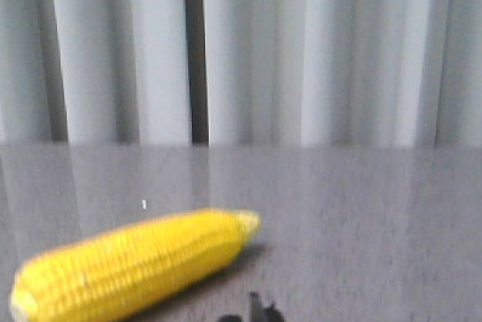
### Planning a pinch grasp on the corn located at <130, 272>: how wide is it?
roughly 5.1 centimeters

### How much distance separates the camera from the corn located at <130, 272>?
roughly 34.2 centimeters

